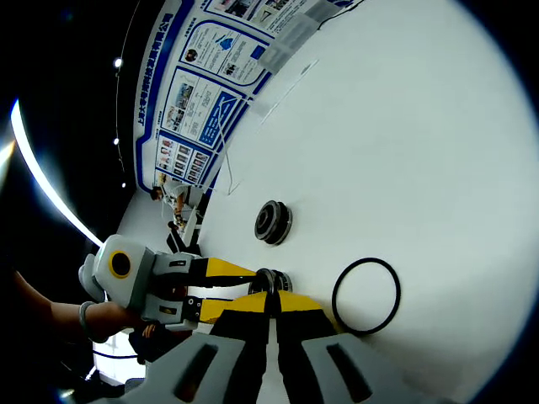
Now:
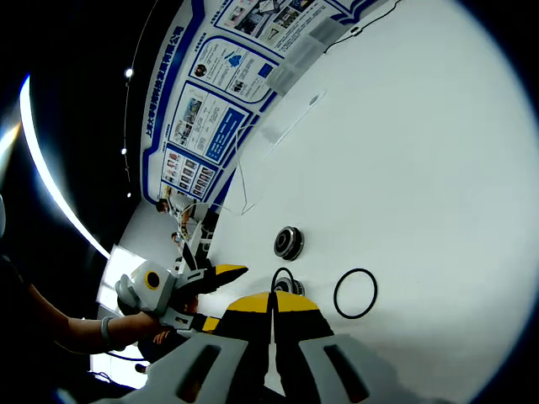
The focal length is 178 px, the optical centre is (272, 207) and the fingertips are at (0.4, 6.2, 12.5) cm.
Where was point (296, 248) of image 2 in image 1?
[281, 229]
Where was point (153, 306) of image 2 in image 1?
[125, 300]
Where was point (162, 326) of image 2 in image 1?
[145, 322]
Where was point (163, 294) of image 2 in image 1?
[138, 280]
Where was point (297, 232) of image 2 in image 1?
[283, 208]
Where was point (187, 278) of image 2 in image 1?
[169, 263]
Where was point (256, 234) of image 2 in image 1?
[240, 214]
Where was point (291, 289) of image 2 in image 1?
[273, 283]
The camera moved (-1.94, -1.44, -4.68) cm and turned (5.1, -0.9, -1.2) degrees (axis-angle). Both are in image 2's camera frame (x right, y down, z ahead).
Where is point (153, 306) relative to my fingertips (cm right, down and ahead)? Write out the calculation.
Same point in image 1: (125, 300)
Lens distortion: too large to triangulate
Depth ~ 17.3 cm
Right of the camera ~ -16.0 cm
Down from the camera ~ 13.3 cm
Offset = (right, down, depth) - fingertips = (-16.0, 13.3, 17.3) - (0.4, 6.2, 12.5) = (-16.4, 7.1, 4.8) cm
Between the fingers? no
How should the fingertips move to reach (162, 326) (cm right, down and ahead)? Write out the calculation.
Same point in image 1: (145, 322)
Lens distortion: too large to triangulate
Depth ~ 19.0 cm
Right of the camera ~ -16.9 cm
Down from the camera ~ 18.4 cm
Offset = (right, down, depth) - fingertips = (-16.9, 18.4, 19.0) - (0.4, 6.2, 12.5) = (-17.3, 12.2, 6.5) cm
Between the fingers? no
